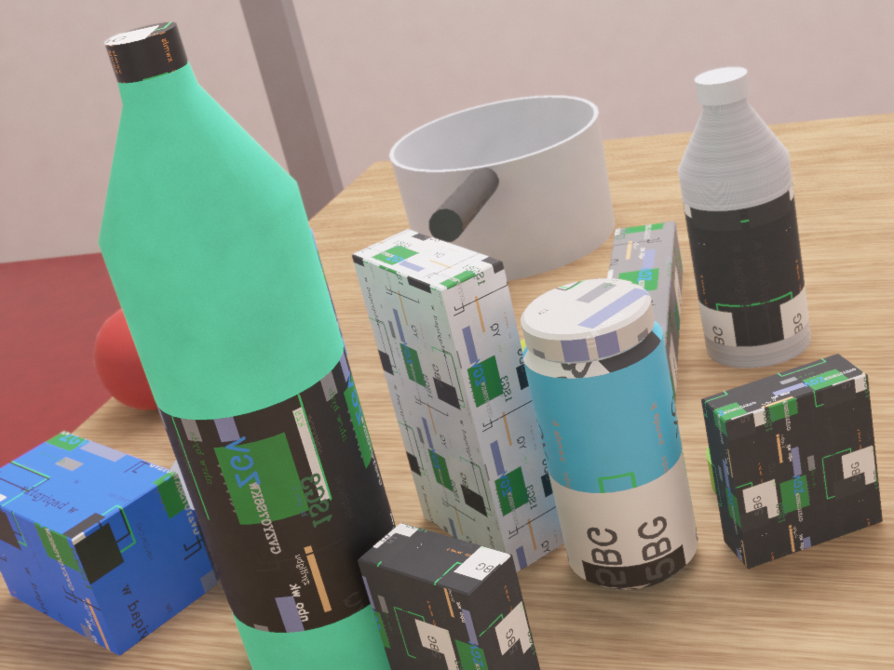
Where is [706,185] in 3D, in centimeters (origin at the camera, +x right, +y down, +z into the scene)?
(15.1, -8.7, 77.1)

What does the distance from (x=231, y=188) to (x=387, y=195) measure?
2.448ft

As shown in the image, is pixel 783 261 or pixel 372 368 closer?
pixel 783 261

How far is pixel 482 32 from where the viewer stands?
355.6 centimetres

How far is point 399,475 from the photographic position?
795 mm

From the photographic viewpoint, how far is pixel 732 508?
633 millimetres

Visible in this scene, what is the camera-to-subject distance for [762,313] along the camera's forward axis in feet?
2.62

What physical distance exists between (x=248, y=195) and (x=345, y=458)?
12.9 centimetres

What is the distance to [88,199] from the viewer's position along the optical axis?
13.745 feet

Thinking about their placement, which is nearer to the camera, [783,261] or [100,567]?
[100,567]

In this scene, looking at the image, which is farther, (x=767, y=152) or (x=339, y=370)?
(x=767, y=152)

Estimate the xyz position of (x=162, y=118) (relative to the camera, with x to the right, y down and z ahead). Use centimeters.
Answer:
(-11.4, -8.7, 53.0)

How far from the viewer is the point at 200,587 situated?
723mm

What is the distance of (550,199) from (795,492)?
0.42 meters

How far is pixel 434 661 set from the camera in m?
0.59

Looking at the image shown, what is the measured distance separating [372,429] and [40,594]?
0.23 meters

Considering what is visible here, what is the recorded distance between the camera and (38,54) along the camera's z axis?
399.0 centimetres
